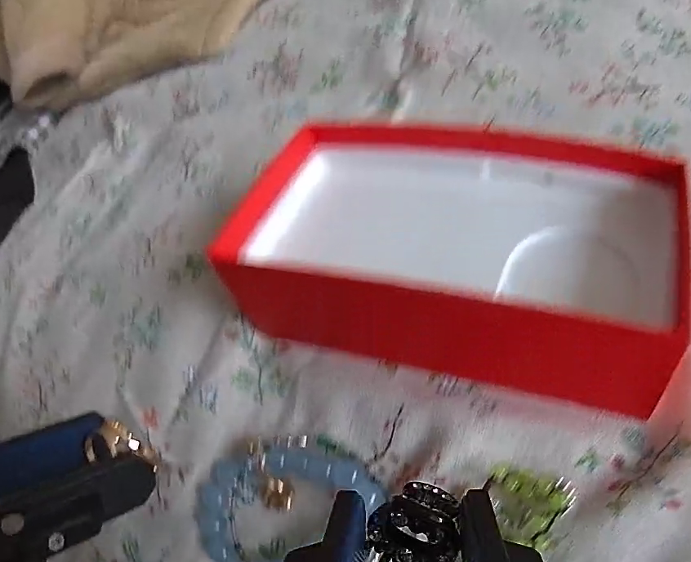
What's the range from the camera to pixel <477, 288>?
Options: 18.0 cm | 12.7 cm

18.0 cm

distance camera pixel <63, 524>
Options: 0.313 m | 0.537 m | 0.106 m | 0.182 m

0.106 m

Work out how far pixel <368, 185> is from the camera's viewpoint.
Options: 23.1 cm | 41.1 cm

23.1 cm

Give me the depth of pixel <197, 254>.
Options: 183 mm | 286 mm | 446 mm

286 mm

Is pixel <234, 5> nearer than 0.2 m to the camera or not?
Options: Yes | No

No

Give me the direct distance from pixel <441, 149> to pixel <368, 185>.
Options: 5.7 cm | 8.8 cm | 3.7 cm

3.7 cm

